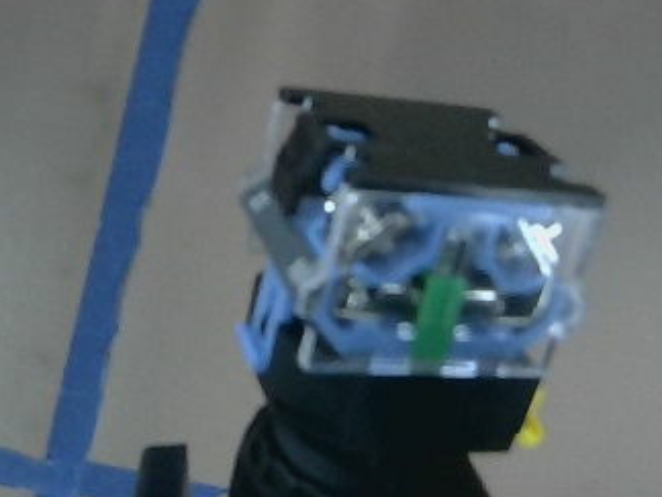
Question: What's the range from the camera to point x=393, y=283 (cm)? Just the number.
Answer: 10.8

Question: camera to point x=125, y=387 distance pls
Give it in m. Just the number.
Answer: 0.214

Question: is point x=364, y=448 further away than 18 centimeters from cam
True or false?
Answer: false

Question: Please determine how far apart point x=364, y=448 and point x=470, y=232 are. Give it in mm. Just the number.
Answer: 31

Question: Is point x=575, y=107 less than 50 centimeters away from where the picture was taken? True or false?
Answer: true

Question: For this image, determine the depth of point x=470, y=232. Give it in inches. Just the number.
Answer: 4.2

